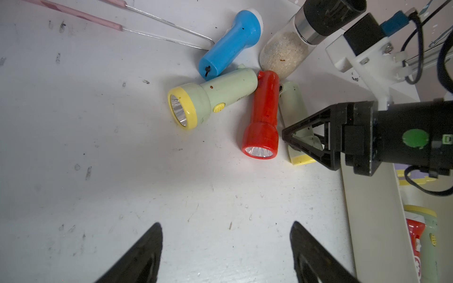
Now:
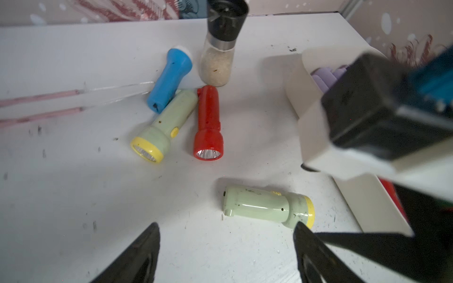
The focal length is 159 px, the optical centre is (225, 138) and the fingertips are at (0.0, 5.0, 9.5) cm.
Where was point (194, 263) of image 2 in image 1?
[184, 265]
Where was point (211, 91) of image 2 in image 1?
[275, 82]
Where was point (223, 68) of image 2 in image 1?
[291, 62]
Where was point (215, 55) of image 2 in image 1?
[290, 42]
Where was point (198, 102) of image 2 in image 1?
[256, 87]
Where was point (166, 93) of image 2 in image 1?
[225, 59]
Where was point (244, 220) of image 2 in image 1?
[252, 240]
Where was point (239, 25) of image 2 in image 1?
[346, 21]
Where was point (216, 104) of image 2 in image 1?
[276, 99]
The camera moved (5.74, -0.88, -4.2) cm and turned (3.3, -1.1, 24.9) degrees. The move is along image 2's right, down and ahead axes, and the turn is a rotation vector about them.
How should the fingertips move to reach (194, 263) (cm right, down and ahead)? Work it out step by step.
In image 1: (184, 265)
Lens distortion: small
Corrected for the turn = (184, 265) rotated by (-3.3, 1.1, -24.9) degrees = (247, 286)
Disparity in x = 247 - 194 = 53 px
Pixels from centre = 247 - 225 = 22 px
Depth = (focal length * move right - pixels from centre * move ahead) / disparity = (159 * 5.74 - 22 * (-4.2)) / 53 = (912.66 - (-92.4)) / 53 = 1005.06 / 53 = 19.0 cm
Right of the camera: about -3.7 cm
Down from the camera: about 14.0 cm
From the fingertips = (right, down, depth) - fingertips = (-3.7, 14.0, 19.0) - (0.0, 5.0, 9.5) = (-3.7, 9.0, 9.5) cm
Is that point where the fingertips would close? no
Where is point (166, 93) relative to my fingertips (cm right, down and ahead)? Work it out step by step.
In image 1: (225, 59)
Lens distortion: small
Corrected for the turn = (225, 59) rotated by (-3.3, 1.1, -24.9) degrees = (197, 76)
Disparity in x = 197 - 166 = 31 px
Pixels from centre = 197 - 225 = -28 px
Depth = (focal length * move right - pixels from centre * move ahead) / disparity = (159 * 5.74 - (-28) * (-4.2)) / 31 = (912.66 - 117.6) / 31 = 795.06 / 31 = 25.6 cm
Right of the camera: about -9.5 cm
Down from the camera: about -6.8 cm
From the fingertips = (right, down, depth) - fingertips = (-9.5, -6.8, 25.6) - (0.0, 5.0, 9.5) = (-9.5, -11.8, 16.1) cm
Is that point where the fingertips would close? no
